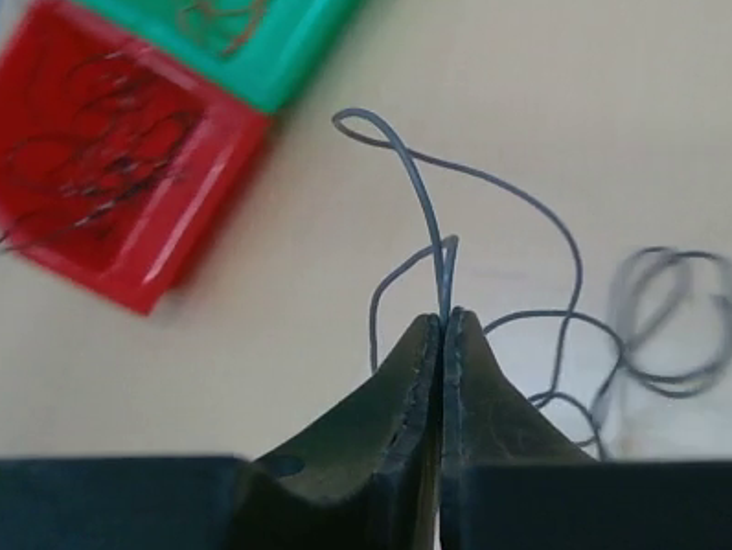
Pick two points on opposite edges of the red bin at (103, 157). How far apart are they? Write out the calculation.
True size ~ 11.8 cm
Opposite edges: (30, 258), (157, 50)
Size in pixels = sqrt((157 - 30)**2 + (258 - 50)**2) = 244 px
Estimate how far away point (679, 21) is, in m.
0.306
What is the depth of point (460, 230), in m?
0.324
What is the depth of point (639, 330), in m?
0.271
